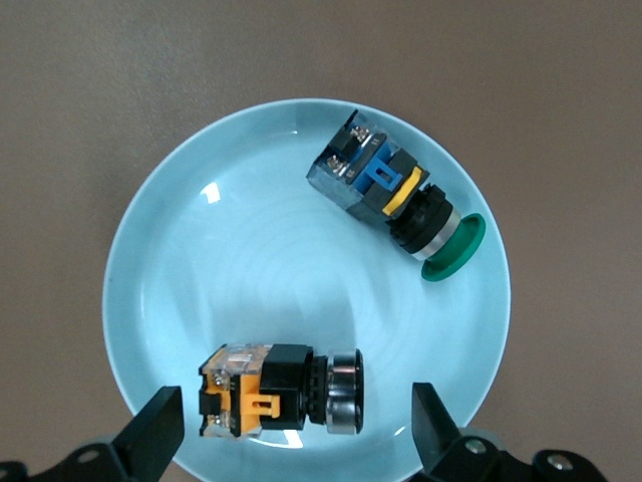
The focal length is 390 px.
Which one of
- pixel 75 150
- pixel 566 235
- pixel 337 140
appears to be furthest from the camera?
pixel 566 235

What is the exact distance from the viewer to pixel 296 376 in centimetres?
15.9

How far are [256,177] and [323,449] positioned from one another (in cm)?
13.8

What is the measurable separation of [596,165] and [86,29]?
0.880 feet

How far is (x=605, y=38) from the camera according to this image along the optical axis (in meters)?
0.211

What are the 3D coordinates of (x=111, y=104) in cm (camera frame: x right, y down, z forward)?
(-10.0, -6.6, 18.2)

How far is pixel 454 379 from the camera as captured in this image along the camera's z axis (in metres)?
0.198

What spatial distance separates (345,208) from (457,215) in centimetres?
5.2

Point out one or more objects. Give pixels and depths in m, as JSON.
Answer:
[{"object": "orange switch", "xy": [271, 392], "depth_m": 0.155}, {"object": "green cap", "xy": [456, 249], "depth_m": 0.173}, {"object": "light blue plate", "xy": [251, 251], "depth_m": 0.189}]

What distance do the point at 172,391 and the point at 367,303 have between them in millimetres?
98

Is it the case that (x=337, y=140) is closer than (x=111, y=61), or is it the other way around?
(x=337, y=140)

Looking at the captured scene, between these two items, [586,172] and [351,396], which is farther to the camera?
[586,172]

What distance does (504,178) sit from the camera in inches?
8.10

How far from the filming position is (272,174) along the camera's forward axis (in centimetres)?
18.8

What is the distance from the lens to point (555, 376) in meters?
0.211

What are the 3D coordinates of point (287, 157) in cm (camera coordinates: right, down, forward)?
(-1.8, -4.2, 18.8)

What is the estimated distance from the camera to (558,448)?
0.697 ft

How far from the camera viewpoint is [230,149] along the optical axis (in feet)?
0.588
